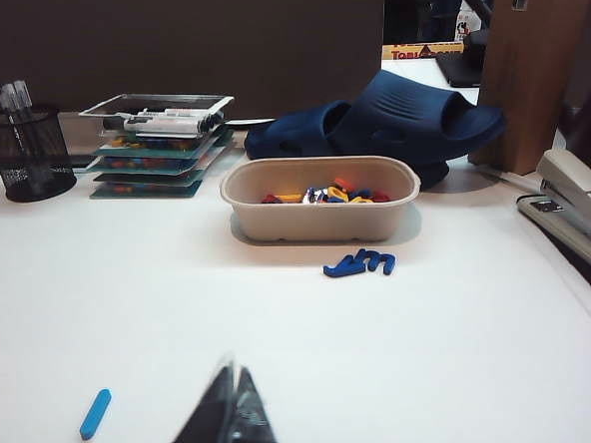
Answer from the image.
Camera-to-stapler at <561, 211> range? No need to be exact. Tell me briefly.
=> Its depth is about 43 centimeters.
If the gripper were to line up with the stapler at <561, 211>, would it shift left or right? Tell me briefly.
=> Right!
